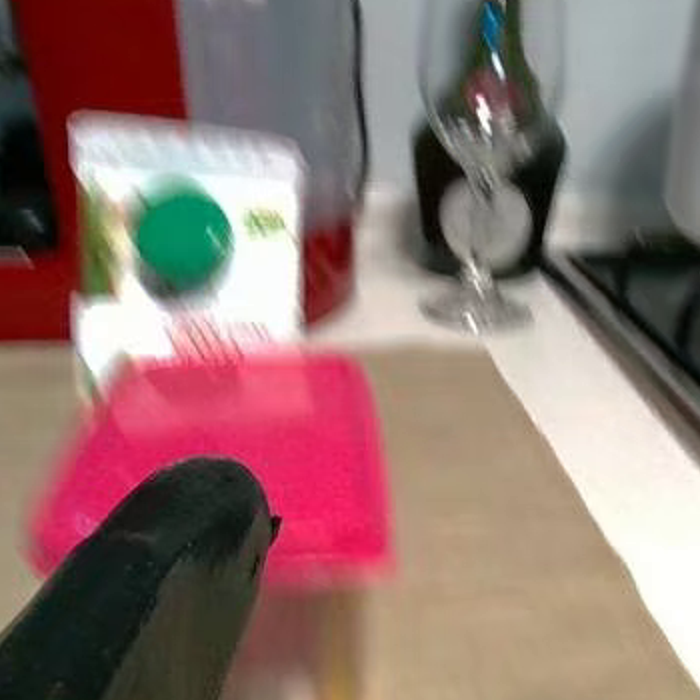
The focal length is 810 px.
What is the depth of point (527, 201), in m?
0.492
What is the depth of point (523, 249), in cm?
51.5
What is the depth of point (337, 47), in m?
0.401
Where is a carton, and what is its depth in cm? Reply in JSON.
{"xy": [181, 249], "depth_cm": 23.8}
